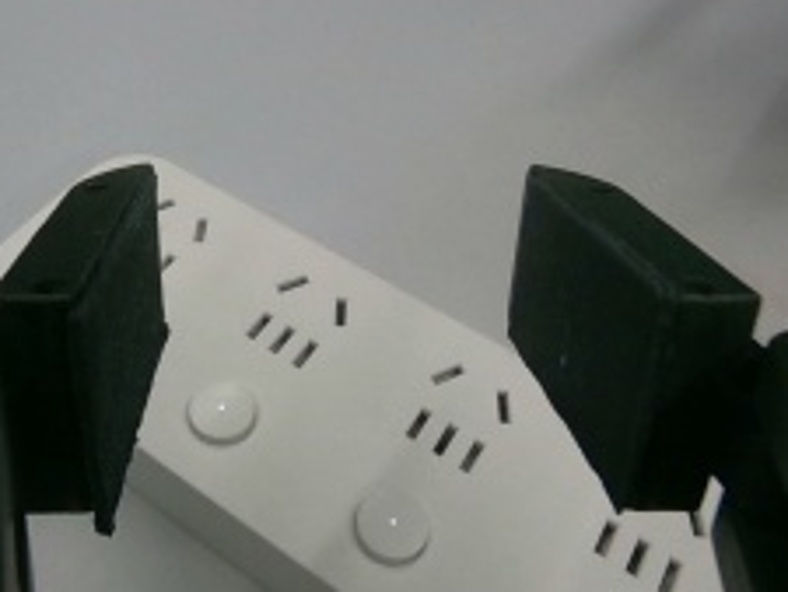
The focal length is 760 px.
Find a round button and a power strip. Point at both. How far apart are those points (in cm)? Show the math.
Round button: pixel (394, 523), depth ≈ 15.0 cm
Power strip: pixel (355, 446), depth ≈ 16.1 cm
Gap across the image ≈ 1.4 cm
Depth gap = 16.1 - 15.0 = 1.1 cm
Straight-line distance = √(gap across the image² + depth gap²) = √(1.4² + 1.1²) = 1.8 cm
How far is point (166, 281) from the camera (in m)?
0.186
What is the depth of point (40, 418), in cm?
7.9
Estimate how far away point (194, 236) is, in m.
0.195
